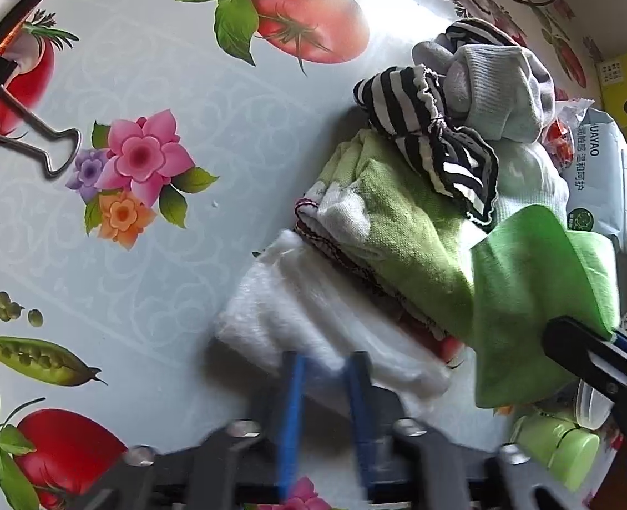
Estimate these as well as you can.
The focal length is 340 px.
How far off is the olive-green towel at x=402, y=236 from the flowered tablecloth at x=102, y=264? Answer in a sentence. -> The olive-green towel at x=402, y=236 lies at a distance from the flowered tablecloth at x=102, y=264 of about 11.3 cm.
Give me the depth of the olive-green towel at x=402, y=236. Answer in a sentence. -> The estimated depth of the olive-green towel at x=402, y=236 from the camera is 11.7 cm.
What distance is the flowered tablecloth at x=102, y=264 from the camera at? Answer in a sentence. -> The distance between the lens and the flowered tablecloth at x=102, y=264 is 11.4 cm.
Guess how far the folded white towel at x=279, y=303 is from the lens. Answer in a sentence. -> Measured from the camera, the folded white towel at x=279, y=303 is 11.9 cm away.
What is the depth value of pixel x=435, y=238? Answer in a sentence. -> Measured from the camera, pixel x=435, y=238 is 12.3 cm away.
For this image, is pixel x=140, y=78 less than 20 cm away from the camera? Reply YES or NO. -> YES
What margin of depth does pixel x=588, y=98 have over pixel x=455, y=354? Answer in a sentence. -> The additional distance from the camera to pixel x=588, y=98, beyond pixel x=455, y=354, is 10.9 cm.
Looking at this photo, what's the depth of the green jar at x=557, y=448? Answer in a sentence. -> Relative to the camera, the green jar at x=557, y=448 sits at a depth of 15.2 cm.
